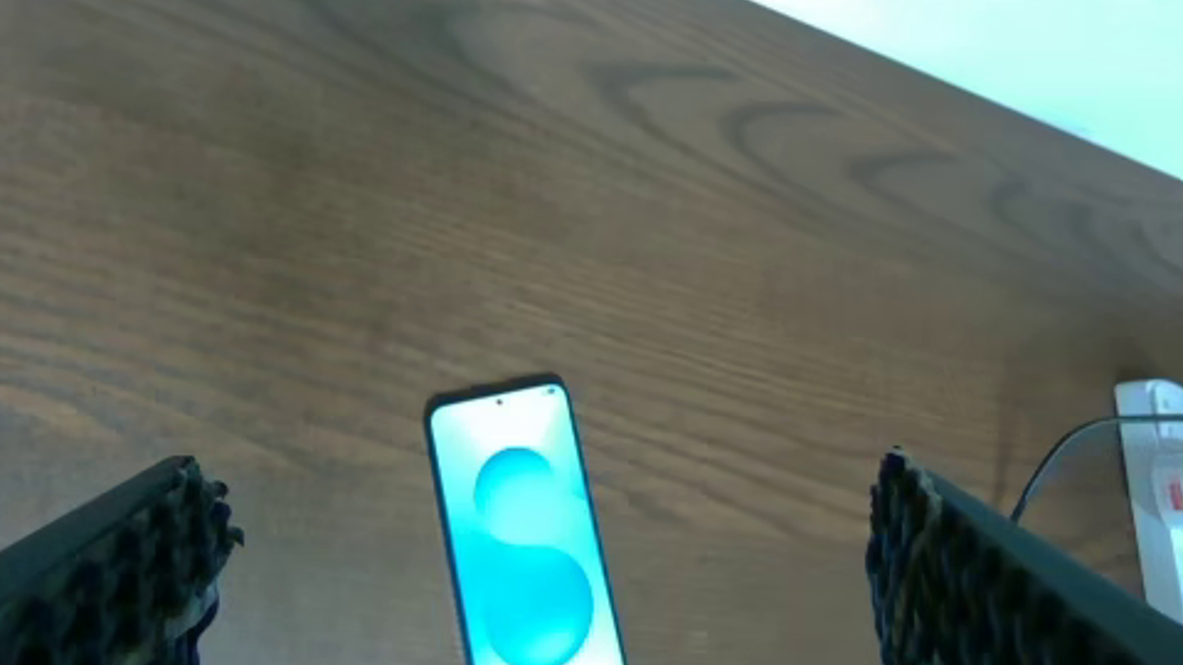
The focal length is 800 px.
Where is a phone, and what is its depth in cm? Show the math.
Pixel: (536, 607)
Edges: (449, 549), (594, 520)
Apparent size = sqrt((594 - 449)^2 + (549 - 520)^2) = 148 px
Actual size ≈ 7.3 cm
Depth = focal length * actual size / apparent size = 800 * 7.3 / 148 = 39.5 cm
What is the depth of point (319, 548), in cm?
35.2
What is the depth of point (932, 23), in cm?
56.5
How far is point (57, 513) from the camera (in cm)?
31.7
